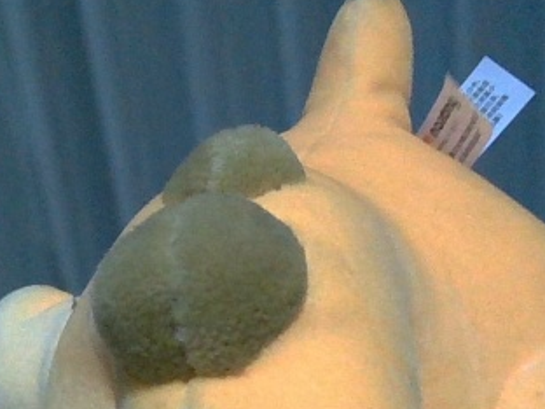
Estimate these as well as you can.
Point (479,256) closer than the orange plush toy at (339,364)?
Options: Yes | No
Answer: No
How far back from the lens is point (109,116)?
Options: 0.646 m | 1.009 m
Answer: 1.009 m
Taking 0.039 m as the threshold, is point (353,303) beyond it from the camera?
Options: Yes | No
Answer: Yes
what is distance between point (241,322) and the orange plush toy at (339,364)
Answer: 0.013 m.
